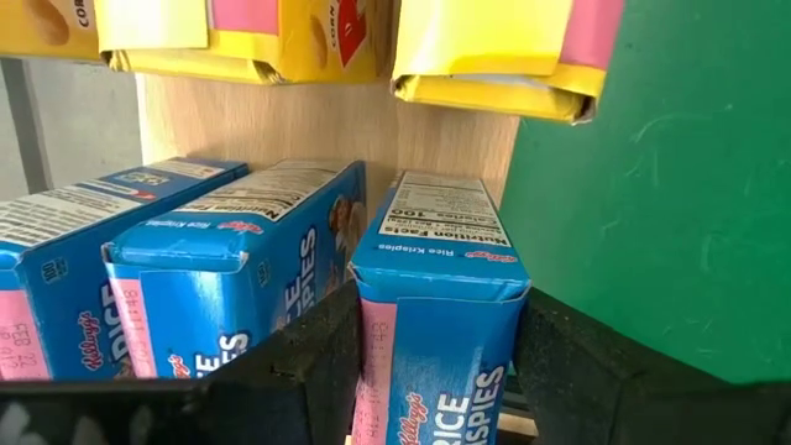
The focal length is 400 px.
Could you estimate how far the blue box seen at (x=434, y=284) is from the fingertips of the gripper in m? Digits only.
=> 0.02
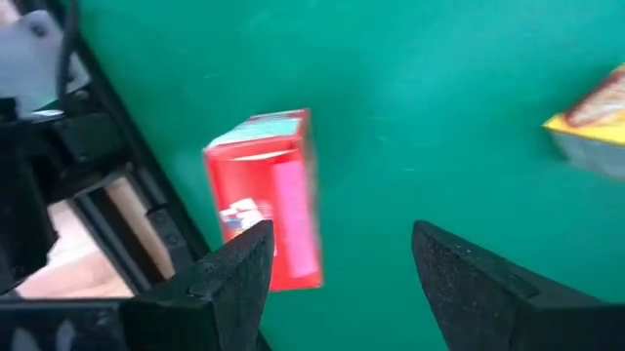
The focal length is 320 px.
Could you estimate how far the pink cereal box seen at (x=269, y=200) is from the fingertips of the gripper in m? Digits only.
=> 0.04
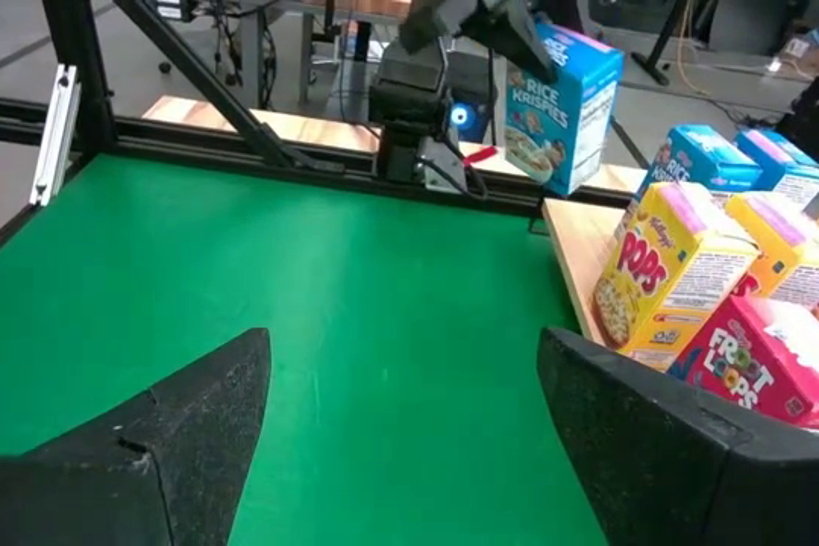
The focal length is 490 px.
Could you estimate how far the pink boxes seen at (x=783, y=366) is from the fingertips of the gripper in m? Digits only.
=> 0.21
